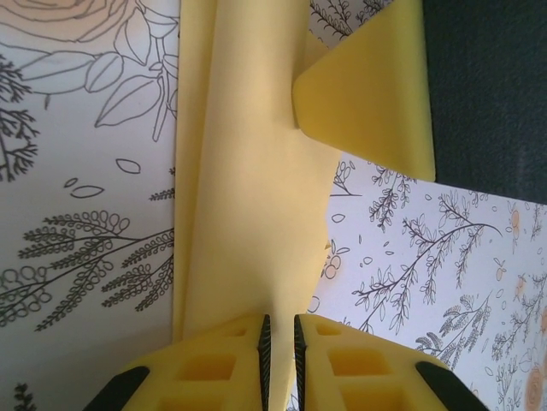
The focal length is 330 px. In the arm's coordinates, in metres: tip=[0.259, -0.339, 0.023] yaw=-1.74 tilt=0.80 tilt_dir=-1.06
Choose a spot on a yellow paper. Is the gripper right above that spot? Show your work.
Yellow paper: pixel (257, 257)
Where the gripper would land: (271, 323)
Offset right in the image ≈ -0.005 m
Offset up in the image ≈ 0.019 m
Image right, in the arm's axes = (cos(yaw), sin(yaw)) = (cos(-1.74), sin(-1.74)) = (-0.168, -0.986)
Image up, in the arm's axes = (-sin(yaw), cos(yaw)) = (0.986, -0.168)
Move = offset right × image right + offset up × image up = -0.005 × (-0.168, -0.986) + 0.019 × (0.986, -0.168) = (0.020, 0.002) m
New position = tip + move = (0.259, -0.339) + (0.020, 0.002) = (0.279, -0.337) m
Distance to move = √(0.020² + 0.002²) = 0.02010 m
Lined up (within 0.02 m)? 0.02010 ≥ 0.02, so no
